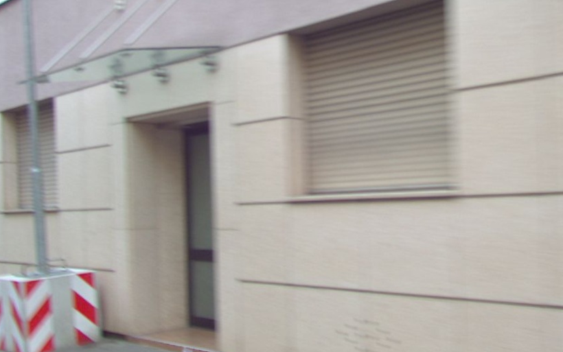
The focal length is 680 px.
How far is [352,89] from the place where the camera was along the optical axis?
545 centimetres

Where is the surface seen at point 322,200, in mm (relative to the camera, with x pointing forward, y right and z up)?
(5298, 325, -183)

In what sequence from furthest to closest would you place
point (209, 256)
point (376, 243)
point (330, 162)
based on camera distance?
point (209, 256) → point (330, 162) → point (376, 243)

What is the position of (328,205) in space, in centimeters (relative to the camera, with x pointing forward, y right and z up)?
(524, 37, -22)

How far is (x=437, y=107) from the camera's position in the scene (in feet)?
15.7

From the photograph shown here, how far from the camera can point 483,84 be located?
4.24m

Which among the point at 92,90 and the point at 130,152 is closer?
the point at 130,152

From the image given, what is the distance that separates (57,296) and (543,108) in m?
5.38

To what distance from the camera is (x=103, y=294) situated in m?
7.78

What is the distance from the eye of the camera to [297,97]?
18.7 ft

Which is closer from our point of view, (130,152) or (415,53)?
(415,53)

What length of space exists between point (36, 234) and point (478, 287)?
6.49m

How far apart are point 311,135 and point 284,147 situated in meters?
0.28

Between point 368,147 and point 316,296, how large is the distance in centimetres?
120

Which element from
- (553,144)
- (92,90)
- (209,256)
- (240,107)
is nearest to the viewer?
(553,144)

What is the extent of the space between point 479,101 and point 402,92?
0.84 m

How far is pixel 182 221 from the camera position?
7708mm

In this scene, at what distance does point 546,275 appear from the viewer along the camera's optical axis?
12.7ft

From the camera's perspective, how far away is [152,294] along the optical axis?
748 cm

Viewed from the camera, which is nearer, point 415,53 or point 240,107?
point 415,53

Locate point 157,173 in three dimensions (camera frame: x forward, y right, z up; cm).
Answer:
(761, -131, 2)

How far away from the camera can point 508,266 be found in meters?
4.09

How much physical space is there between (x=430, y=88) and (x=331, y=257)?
1.44m
